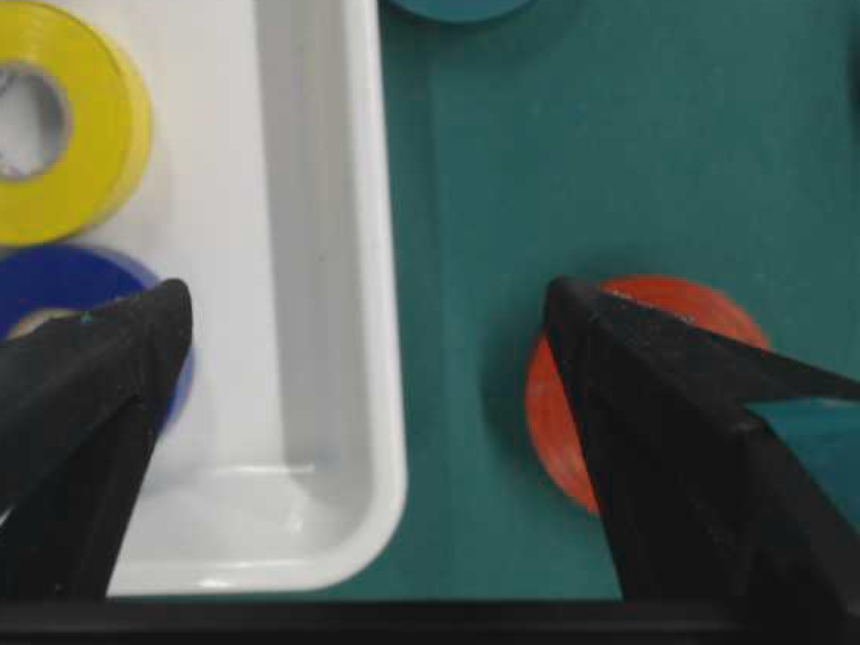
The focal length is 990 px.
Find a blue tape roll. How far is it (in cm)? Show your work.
Pixel: (50, 277)
Edge pixels: (25, 249), (47, 309)
Apparent size = sqrt((47 - 25)**2 + (309 - 249)**2) = 64 px
Actual size ~ 2.0 cm
Distance = focal length * actual size / apparent size = 990 * 2.0 / 64 = 30.9 cm
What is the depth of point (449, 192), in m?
0.31
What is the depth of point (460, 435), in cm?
31.4
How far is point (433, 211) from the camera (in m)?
0.31
